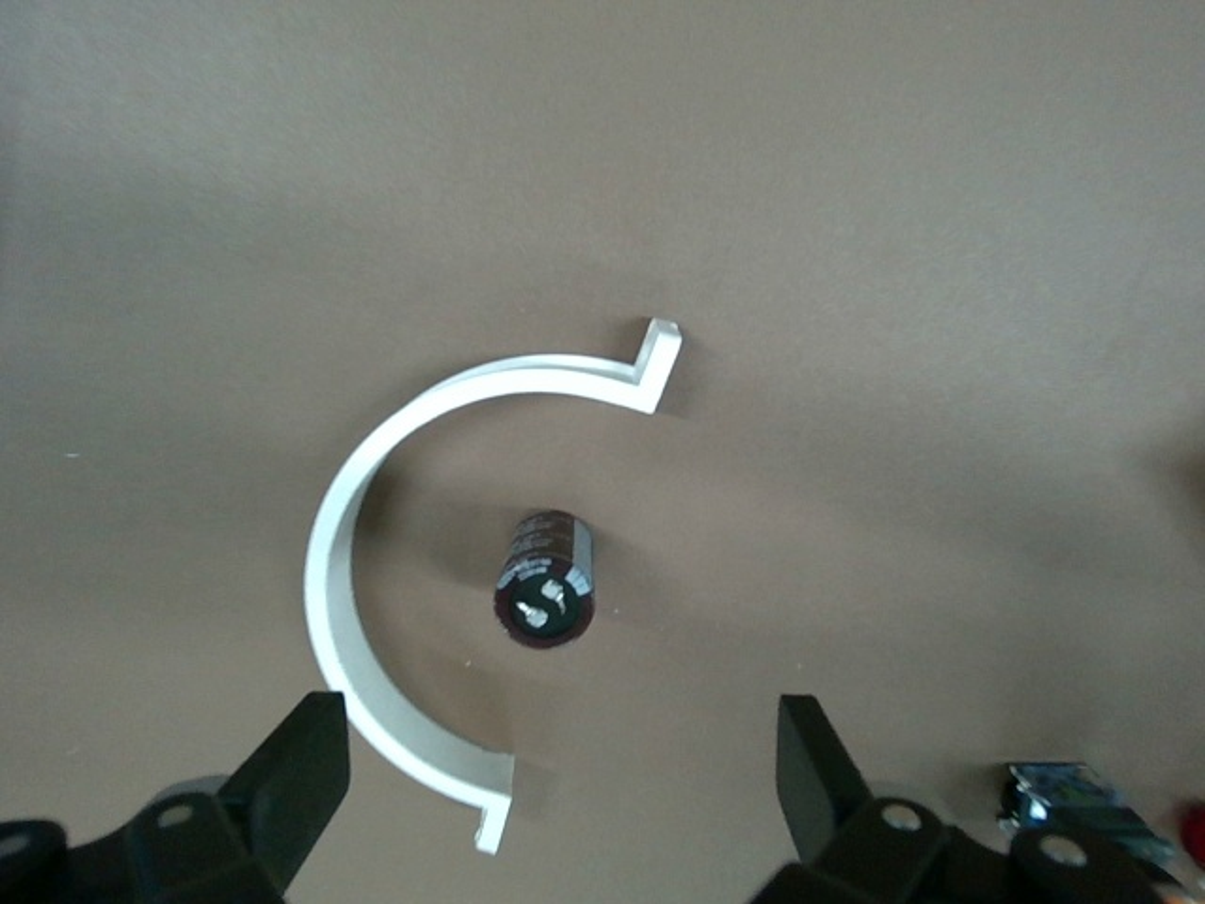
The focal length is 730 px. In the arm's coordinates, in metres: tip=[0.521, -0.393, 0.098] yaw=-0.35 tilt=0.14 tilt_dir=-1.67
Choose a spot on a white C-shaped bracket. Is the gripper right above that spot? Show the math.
White C-shaped bracket: pixel (330, 571)
Where the gripper would land: (567, 628)
Gap right in the image ≈ -0.077 m
Gap up in the image ≈ 0.010 m
Image right, in the arm's axes = (cos(yaw), sin(yaw)) = (cos(-0.35), sin(-0.35)) = (0.939, -0.343)
Image up, in the arm's axes = (-sin(yaw), cos(yaw)) = (0.343, 0.939)
Move = gap right · image right + gap up · image up = -0.077 · (0.939, -0.343) + 0.010 · (0.343, 0.939) = (-0.069, 0.036) m
Goal = tip + move = (0.521, -0.393) + (-0.069, 0.036) = (0.452, -0.357) m
Distance to move = √((-0.069)² + 0.036²) = 0.078 m
Lined up (within 0.02 m)? 0.078 ≥ 0.02, so no
